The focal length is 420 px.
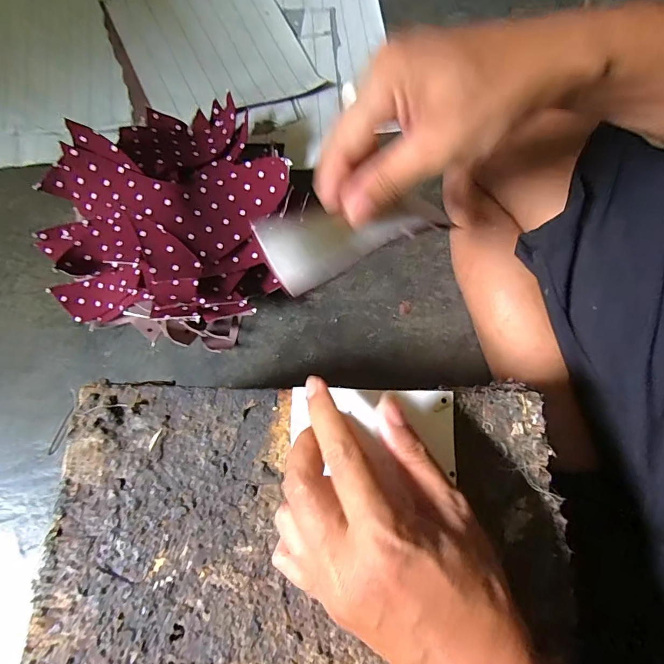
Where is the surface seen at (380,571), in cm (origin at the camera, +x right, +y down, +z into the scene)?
(2.1, 10.3, 18.2)

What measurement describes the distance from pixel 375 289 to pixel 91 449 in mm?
315

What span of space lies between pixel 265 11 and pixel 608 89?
532 mm

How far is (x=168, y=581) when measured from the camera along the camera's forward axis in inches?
9.53

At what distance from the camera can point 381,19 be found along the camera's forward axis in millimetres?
574

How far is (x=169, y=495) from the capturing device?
255 millimetres

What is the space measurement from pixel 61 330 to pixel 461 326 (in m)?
0.438

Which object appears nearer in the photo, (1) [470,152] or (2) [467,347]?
(1) [470,152]

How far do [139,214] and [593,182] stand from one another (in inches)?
14.79

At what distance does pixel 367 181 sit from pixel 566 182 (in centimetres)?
18.8

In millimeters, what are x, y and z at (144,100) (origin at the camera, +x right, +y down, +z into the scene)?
(-237, -292, 534)

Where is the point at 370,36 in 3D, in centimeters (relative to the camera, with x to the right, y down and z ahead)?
(5.1, -39.1, 55.8)

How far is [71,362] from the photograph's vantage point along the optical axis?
0.452 meters

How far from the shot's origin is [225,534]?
0.249 meters

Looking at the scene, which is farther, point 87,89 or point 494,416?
point 87,89

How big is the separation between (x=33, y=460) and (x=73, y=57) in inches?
19.99

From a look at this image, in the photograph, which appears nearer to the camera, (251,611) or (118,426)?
(251,611)

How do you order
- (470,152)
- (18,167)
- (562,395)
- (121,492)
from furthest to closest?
1. (18,167)
2. (562,395)
3. (121,492)
4. (470,152)

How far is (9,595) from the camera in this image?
15.46 inches

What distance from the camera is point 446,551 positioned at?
0.189m

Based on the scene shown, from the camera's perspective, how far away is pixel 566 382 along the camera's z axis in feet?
1.157

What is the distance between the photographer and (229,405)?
0.268 meters

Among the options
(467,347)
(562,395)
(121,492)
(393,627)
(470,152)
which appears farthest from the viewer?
(467,347)
